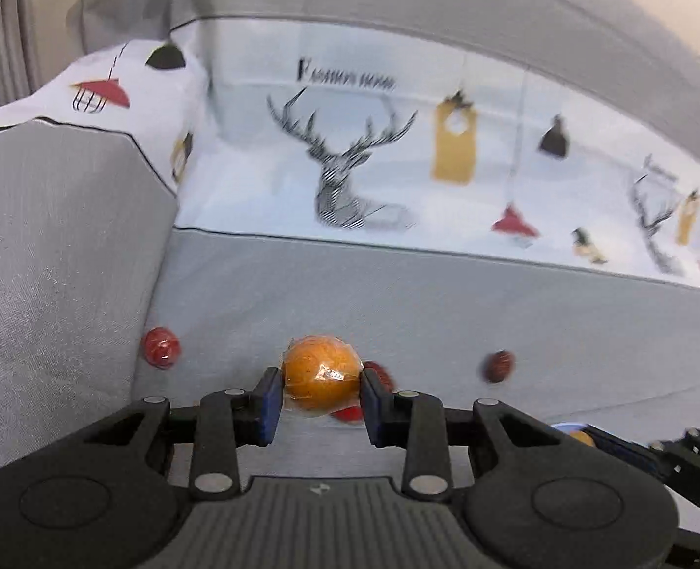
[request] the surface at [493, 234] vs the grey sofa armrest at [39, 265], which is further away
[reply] The more distant is the surface at [493, 234].
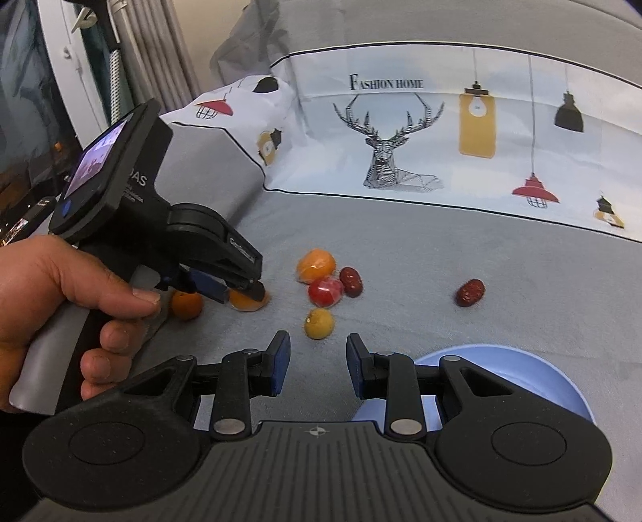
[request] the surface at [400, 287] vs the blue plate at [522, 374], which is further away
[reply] The more distant is the surface at [400, 287].
